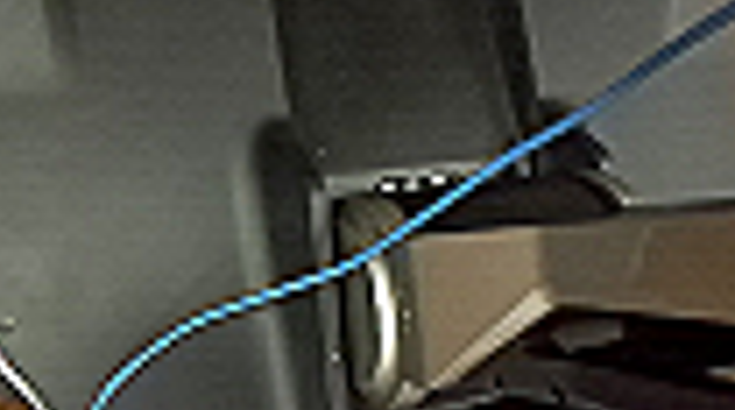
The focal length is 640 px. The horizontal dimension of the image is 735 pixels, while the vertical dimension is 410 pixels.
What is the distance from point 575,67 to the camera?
50.7 centimetres

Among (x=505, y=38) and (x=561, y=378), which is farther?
(x=505, y=38)

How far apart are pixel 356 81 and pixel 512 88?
12.3 centimetres

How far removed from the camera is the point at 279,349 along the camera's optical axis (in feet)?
1.20

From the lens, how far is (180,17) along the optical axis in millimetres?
397

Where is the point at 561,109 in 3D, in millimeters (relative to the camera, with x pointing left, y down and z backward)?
(-142, -70, -495)

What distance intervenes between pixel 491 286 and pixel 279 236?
0.15 metres

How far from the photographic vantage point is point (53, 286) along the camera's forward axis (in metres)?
0.34

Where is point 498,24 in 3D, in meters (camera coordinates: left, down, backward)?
(-0.098, -0.137, -0.512)

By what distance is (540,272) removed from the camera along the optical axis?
0.814 feet

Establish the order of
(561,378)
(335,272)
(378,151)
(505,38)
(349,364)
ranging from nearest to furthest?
(561,378) → (335,272) → (349,364) → (378,151) → (505,38)

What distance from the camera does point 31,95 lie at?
358 millimetres

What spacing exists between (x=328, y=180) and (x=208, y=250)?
0.336ft

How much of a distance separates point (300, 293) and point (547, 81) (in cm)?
25.6

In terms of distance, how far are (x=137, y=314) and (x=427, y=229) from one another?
0.557 feet

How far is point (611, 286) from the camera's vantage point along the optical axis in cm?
22.3

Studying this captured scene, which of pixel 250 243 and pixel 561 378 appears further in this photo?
pixel 250 243

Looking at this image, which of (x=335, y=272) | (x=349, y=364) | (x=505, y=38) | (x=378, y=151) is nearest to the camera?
(x=335, y=272)

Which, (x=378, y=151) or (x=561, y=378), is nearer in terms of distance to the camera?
(x=561, y=378)

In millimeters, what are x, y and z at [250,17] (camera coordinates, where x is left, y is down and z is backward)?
(75, -120, -413)

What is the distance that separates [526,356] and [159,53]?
27.5cm

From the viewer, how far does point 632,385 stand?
22.5 cm

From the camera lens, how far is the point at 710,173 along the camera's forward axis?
0.55 m
